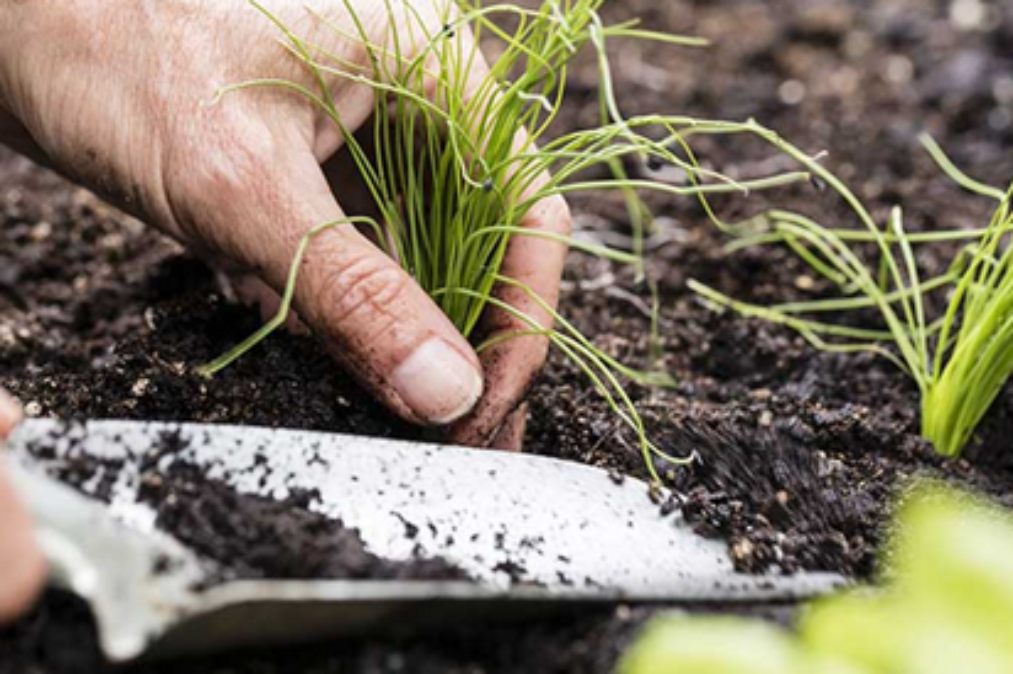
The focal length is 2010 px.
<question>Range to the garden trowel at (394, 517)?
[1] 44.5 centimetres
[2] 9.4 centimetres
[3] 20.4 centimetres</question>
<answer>[1] 44.5 centimetres</answer>
